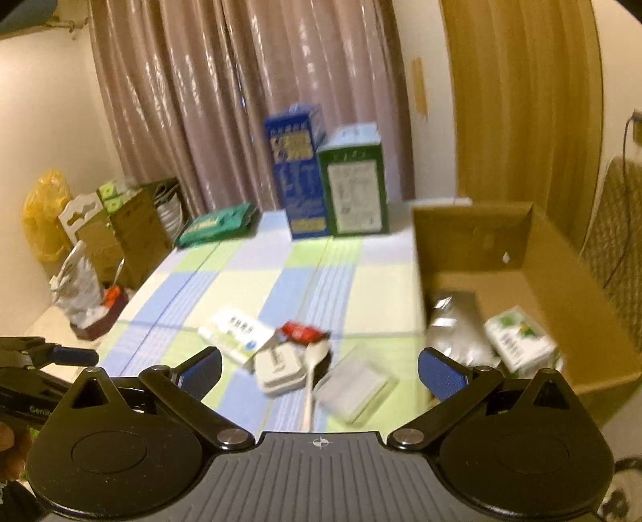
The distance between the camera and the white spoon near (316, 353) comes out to 38.6 centimeters.
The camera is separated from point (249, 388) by 37.6 centimeters.
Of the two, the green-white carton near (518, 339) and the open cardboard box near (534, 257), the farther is the open cardboard box.
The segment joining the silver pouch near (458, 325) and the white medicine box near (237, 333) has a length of 30.5 centimeters.
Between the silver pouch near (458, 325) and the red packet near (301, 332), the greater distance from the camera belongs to the red packet.
